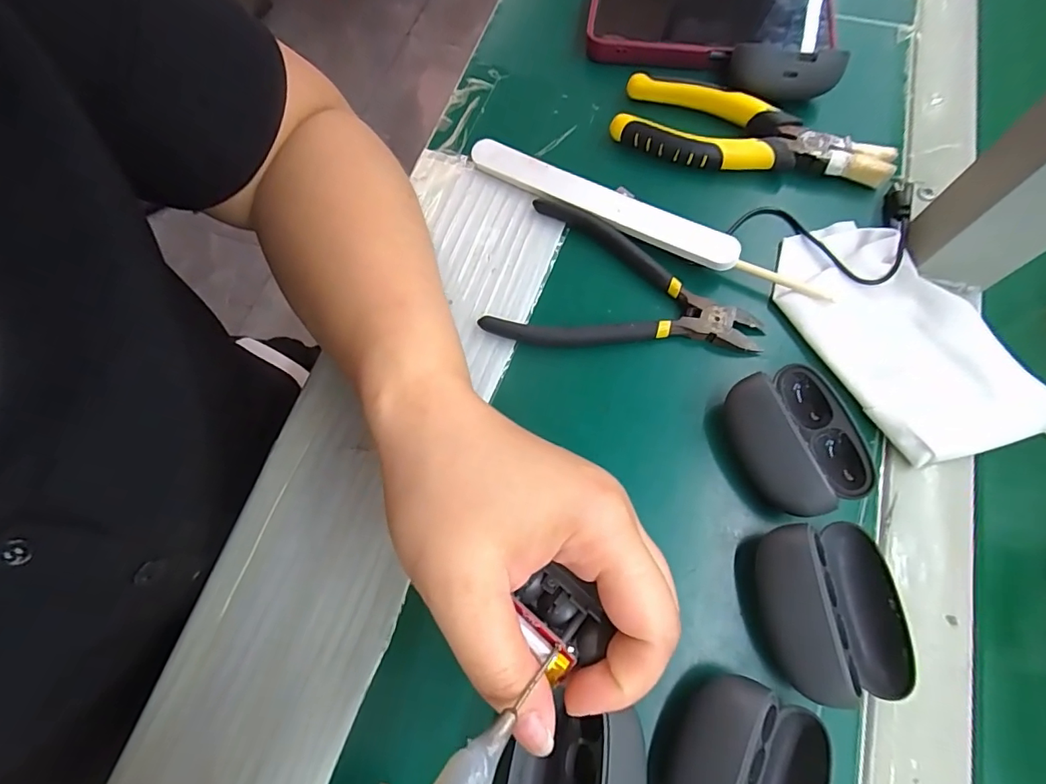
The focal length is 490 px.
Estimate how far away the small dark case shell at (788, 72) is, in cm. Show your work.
Edge pixels: (725, 68), (841, 78)
True size across the view ~ 7.5 cm
Size in pixels = sqrt((841 - 725)**2 + (78 - 68)**2) = 116 px
Distance = focal length * true size / size in pixels = 490 * 7.5 / 116 = 31.7 cm
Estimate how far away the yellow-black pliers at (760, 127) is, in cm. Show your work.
Edge pixels: (617, 114), (896, 169)
True size across the view ~ 17.9 cm
Size in pixels = sqrt((896 - 617)**2 + (169 - 114)**2) = 284 px
Distance = focal length * true size / size in pixels = 490 * 17.9 / 284 = 30.9 cm
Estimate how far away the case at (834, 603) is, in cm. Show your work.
Edge pixels: (840, 521), (840, 708)
True size across the view ~ 8.0 cm
Size in pixels = 708 - 521 = 187 px
Distance = focal length * true size / size in pixels = 490 * 8.0 / 187 = 21.0 cm
